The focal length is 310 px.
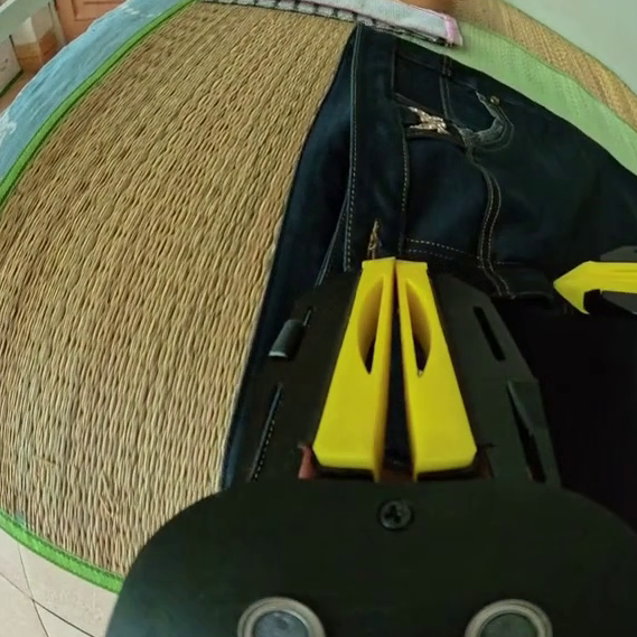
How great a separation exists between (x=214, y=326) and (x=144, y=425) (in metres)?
0.103

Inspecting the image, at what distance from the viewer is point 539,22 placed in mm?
611

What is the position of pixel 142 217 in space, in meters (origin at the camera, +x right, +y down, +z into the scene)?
(-0.177, -0.091, 0.283)

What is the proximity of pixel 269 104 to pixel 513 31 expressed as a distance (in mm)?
824

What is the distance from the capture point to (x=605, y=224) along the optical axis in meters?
0.362

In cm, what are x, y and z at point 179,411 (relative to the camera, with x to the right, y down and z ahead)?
(-11.6, 7.6, 24.9)

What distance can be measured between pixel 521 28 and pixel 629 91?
72.8 cm

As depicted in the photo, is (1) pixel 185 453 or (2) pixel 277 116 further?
(2) pixel 277 116

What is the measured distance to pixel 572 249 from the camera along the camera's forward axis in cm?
32.6

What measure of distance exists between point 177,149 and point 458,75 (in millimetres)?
424

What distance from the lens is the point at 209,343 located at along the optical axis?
0.874ft

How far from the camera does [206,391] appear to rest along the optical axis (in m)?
0.257

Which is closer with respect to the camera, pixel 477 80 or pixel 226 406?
pixel 226 406

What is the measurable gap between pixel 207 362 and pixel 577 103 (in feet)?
3.146

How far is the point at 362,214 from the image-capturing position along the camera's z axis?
0.948ft

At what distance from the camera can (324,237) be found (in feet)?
0.960

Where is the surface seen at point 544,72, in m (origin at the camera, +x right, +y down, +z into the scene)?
(0.545, -0.630, 0.498)

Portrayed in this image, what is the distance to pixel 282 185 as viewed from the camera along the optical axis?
1.029ft

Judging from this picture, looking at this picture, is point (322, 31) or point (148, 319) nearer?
point (148, 319)

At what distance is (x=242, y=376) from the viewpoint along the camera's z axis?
263 mm

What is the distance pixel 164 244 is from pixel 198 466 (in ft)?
0.633
